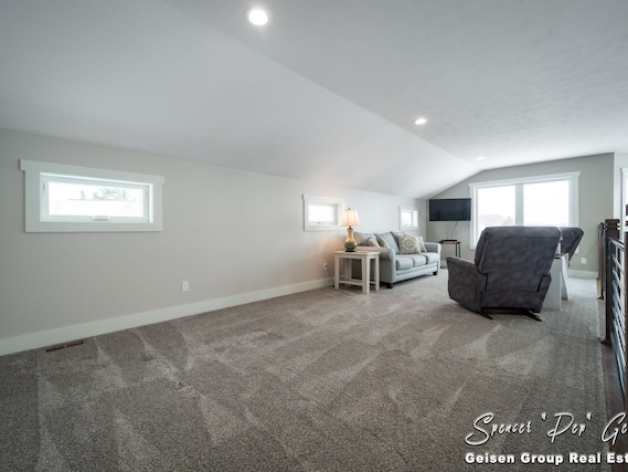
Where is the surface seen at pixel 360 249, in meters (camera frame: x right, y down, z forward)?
(0.81, 0.23, 5.16)

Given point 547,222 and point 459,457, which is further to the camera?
point 547,222

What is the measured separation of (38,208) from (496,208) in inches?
334

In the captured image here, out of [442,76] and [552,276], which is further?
[552,276]

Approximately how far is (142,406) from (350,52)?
2915mm

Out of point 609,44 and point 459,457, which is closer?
point 459,457

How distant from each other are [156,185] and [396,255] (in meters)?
4.21

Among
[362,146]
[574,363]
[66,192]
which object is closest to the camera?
[574,363]

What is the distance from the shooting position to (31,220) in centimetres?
254

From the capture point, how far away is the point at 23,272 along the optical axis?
8.23 feet

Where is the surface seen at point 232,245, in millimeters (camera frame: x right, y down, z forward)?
(-1116, 135, 3985)

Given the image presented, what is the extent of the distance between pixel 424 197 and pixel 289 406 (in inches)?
297

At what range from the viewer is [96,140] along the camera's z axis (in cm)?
285

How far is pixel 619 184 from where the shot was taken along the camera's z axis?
5969 mm

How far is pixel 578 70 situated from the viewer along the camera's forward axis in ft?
9.25

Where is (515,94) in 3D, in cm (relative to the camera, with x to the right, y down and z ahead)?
(224, -157, 331)

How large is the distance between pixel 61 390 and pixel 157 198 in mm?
2026

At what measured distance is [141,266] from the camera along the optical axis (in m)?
3.19

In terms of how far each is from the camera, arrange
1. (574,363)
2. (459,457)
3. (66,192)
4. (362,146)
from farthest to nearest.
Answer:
(362,146)
(66,192)
(574,363)
(459,457)

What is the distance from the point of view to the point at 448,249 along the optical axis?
317 inches

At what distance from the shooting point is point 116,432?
147 centimetres

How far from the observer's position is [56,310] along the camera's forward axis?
2.67 meters

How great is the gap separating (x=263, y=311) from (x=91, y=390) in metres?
1.99
